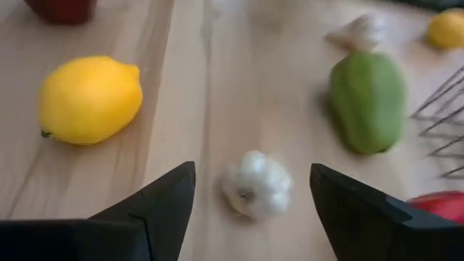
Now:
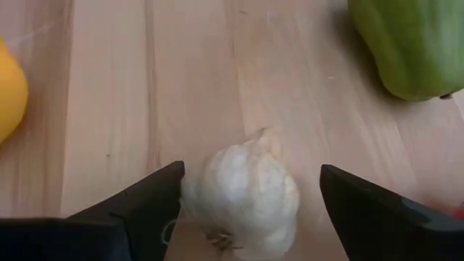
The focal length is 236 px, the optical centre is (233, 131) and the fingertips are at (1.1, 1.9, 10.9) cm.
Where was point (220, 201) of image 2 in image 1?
[249, 172]
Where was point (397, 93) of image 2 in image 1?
[356, 148]
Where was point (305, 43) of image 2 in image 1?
[302, 110]
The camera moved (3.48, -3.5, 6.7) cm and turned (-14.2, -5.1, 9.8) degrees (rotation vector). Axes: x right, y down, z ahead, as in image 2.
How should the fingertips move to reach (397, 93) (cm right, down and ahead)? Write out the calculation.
Same point in image 1: (356, 148)
Lens distortion: small
Without the rotation = (356, 148) rotated by (14.2, 5.1, -9.8) degrees = (384, 64)
Disparity in y = 64 − 93 = -29 px
Pixels from centre = 64 − 131 = -67 px
Depth = (focal length × move down − pixels from centre × move ahead) ÷ disparity = (236 × (-3.5) − (-67) × 6.7) ÷ (-29) = (-826 − (-448.9)) ÷ (-29) = -377.1 ÷ (-29) = 13.0 cm
Right of the camera ≈ 9.2 cm
Down from the camera ≈ -2.1 cm
Offset = (right, down, depth) − fingertips = (9.2, -2.1, 13.0) − (1.1, 1.9, 10.9) = (8.1, -4.0, 2.1) cm
Is that point where the fingertips would close? no
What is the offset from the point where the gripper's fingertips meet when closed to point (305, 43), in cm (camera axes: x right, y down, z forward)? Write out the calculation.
Same point in image 1: (302, 110)
Lens distortion: small
Without the rotation = (302, 110) rotated by (14.2, 5.1, -9.8) degrees = (320, 32)
Disparity in x = 320 − 305 = 15 px
Pixels from centre = 320 − 233 = 87 px
Depth = (focal length × move right − pixels from centre × move ahead) ÷ disparity = (236 × 3.48 − 87 × 6.7) ÷ 15 = (821.28 − 582.9) ÷ 15 = 238.38 ÷ 15 = 15.9 cm
Right of the camera = (x − centre x) × depth ÷ focal length = (305 − 233) × 15.9 ÷ 236 = 4.9 cm
Down from the camera = (y − centre y) × depth ÷ focal length = (43 − 131) × 15.9 ÷ 236 = -5.9 cm
Offset = (right, down, depth) − fingertips = (4.9, -5.9, 15.9) − (1.1, 1.9, 10.9) = (3.8, -7.8, 5.0) cm
Is that point where the fingertips would close? no
